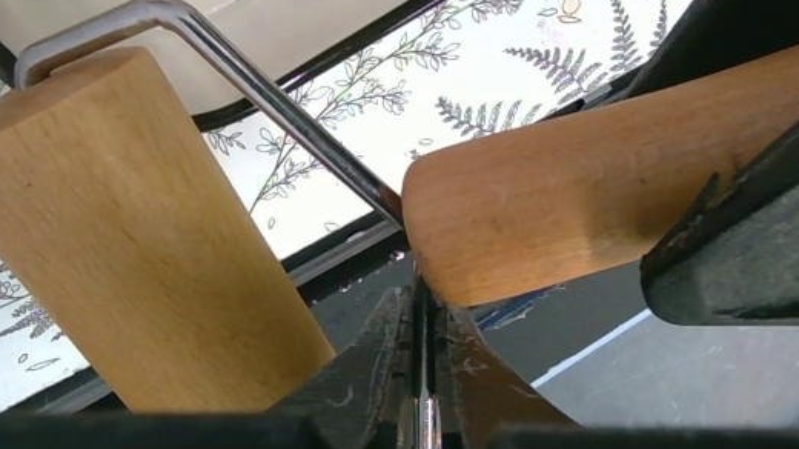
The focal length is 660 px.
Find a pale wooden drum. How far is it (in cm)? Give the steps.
Pixel: (123, 242)
Endpoints: (43, 308), (234, 190)
Span in the image = √((234 - 43)² + (308 - 190)²) = 225 px
True span ≈ 3.7 cm
Depth = focal length × true span / span in the image = 660 × 3.7 / 225 = 10.9 cm
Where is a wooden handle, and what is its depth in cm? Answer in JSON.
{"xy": [638, 179], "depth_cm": 10.0}
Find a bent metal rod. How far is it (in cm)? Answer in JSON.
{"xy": [269, 96], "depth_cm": 11.0}
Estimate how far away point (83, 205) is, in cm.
10.1
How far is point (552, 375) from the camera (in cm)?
34.1
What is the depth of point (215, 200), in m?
0.114
